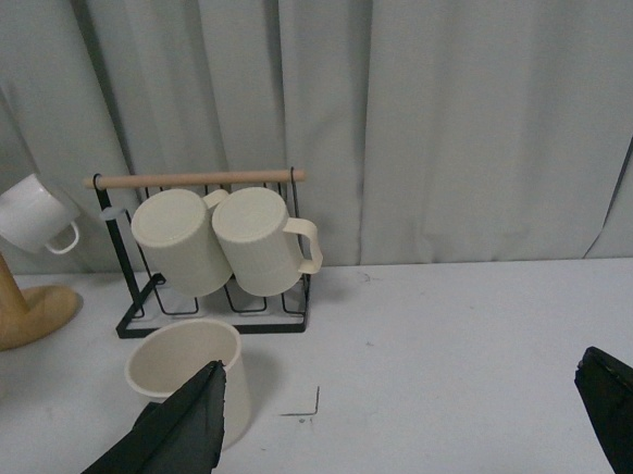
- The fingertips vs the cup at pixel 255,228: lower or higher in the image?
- Lower.
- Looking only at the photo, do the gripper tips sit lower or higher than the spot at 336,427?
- Higher.
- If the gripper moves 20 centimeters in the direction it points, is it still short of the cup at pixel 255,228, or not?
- Yep.
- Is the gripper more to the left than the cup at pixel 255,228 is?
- Nope.
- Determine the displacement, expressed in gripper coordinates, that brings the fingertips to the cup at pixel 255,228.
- 10.0 centimeters to the left / 10.9 centimeters down / 30.5 centimeters forward.
